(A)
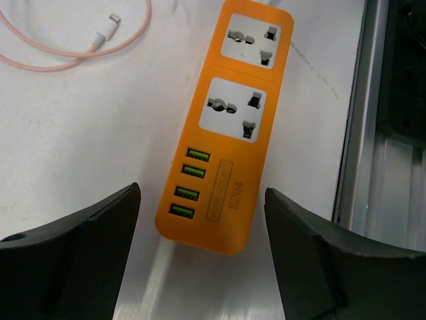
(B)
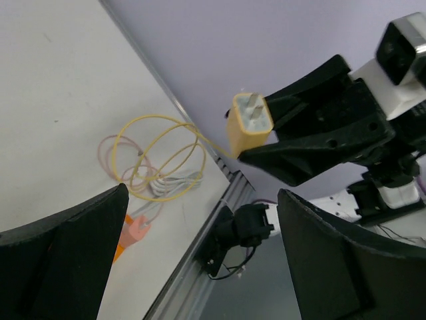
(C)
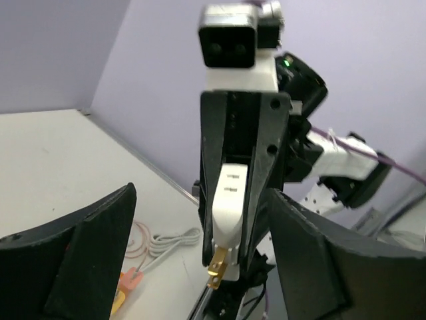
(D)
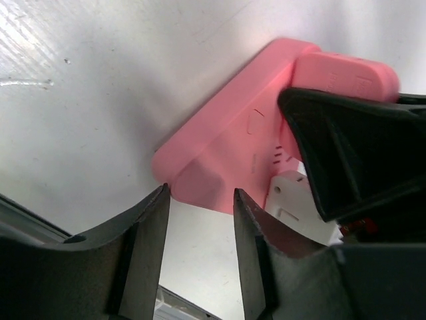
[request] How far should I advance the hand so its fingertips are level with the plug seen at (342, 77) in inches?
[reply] about 1.9 in
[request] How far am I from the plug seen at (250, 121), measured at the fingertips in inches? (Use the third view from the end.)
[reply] about 3.4 in
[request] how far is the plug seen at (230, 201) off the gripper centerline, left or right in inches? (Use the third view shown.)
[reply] 0.6 in right
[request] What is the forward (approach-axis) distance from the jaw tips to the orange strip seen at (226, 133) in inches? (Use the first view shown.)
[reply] about 0.9 in
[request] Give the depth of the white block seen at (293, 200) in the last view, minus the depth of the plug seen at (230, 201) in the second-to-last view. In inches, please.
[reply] 1.5 in
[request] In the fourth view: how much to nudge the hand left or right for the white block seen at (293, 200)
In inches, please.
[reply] 2.5 in right
